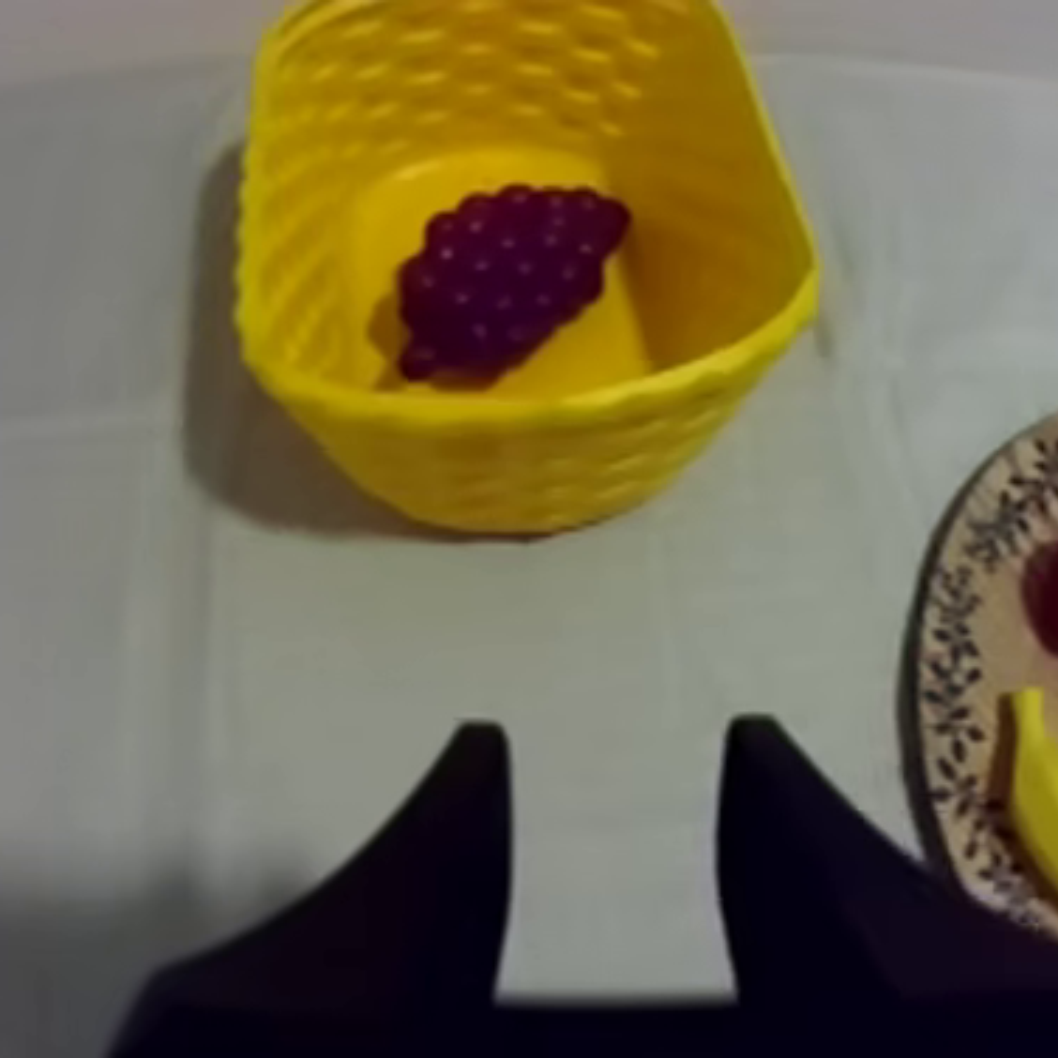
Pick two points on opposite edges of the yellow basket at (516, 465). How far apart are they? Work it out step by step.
Real size ≈ 19.2 cm
Opposite edges: (237, 268), (817, 268)
Size in the image = 817 - 237 = 580 px
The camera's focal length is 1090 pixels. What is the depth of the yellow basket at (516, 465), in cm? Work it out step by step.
Distance from the camera = focal length · real size / size in the image = 1090 · 19.2 / 580 = 36.1 cm
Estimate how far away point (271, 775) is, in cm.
37.3
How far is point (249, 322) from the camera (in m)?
0.329
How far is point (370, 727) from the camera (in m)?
0.384
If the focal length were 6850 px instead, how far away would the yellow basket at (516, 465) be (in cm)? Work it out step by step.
Distance from the camera = focal length · real size / size in the image = 6850 · 19.2 / 580 = 226.8 cm
